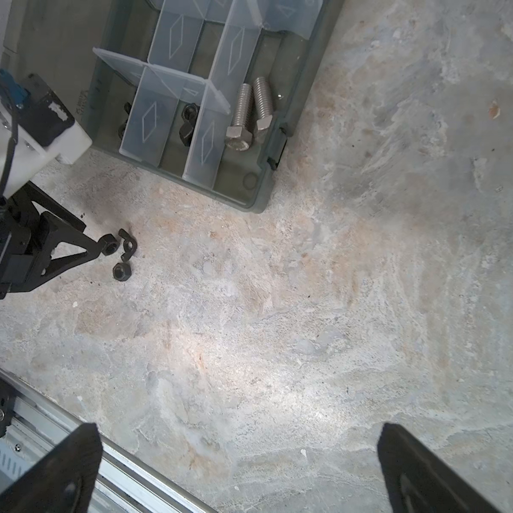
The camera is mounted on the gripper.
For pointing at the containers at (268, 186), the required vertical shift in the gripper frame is up.
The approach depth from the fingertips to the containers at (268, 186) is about 19cm.
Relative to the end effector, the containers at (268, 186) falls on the right.
